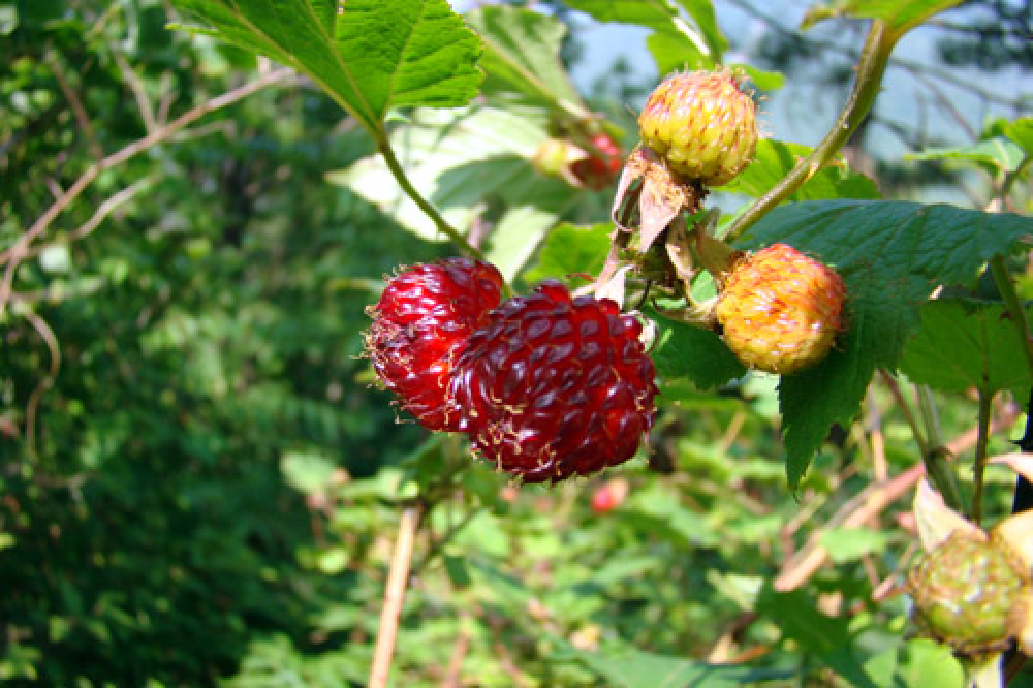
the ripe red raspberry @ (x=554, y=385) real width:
0.6 inches
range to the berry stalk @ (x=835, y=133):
4.0 inches
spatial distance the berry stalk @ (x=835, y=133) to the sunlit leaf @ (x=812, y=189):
1.1 inches
